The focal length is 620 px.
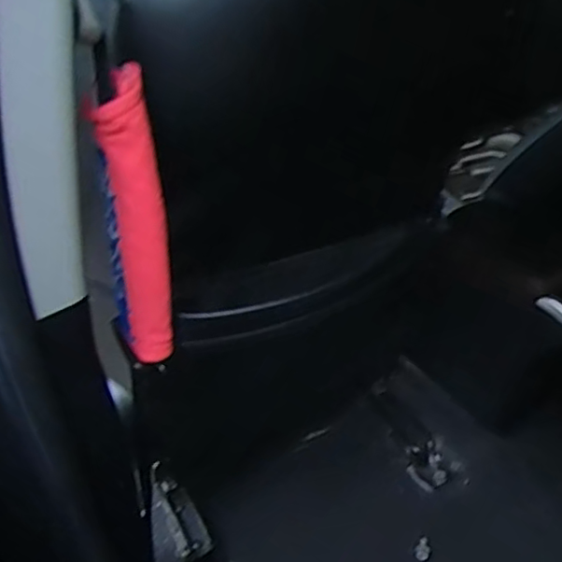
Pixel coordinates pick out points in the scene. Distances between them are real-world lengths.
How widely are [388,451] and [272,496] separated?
235 mm

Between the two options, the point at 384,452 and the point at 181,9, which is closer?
the point at 181,9

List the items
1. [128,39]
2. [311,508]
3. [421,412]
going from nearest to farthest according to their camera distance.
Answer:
[128,39] → [311,508] → [421,412]

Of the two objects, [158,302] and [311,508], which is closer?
[158,302]

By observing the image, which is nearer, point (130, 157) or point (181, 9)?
point (130, 157)

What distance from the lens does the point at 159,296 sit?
19.16 inches

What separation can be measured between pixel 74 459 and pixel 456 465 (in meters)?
0.81

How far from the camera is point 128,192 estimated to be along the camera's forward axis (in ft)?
1.40

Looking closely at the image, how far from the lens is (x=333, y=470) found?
3.580 ft

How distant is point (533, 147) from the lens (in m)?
1.07

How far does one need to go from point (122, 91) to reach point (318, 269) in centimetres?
42.2

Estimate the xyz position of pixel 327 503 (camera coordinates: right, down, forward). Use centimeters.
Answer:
(7.9, 38.0, 103.8)

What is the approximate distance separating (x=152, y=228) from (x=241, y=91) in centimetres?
19.9

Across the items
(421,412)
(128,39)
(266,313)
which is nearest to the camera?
(128,39)

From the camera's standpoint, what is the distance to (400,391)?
3.942 ft

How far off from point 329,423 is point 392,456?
0.426 feet

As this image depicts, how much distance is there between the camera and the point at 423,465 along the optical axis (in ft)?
3.62

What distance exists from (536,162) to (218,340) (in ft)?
2.23

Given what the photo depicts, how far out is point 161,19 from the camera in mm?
478

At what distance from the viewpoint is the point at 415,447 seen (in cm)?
112.7

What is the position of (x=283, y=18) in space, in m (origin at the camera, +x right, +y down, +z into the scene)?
(0.003, -0.240, 0.575)

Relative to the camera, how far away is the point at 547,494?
90.7cm

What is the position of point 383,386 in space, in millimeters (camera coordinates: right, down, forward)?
(201, 209, 1203)
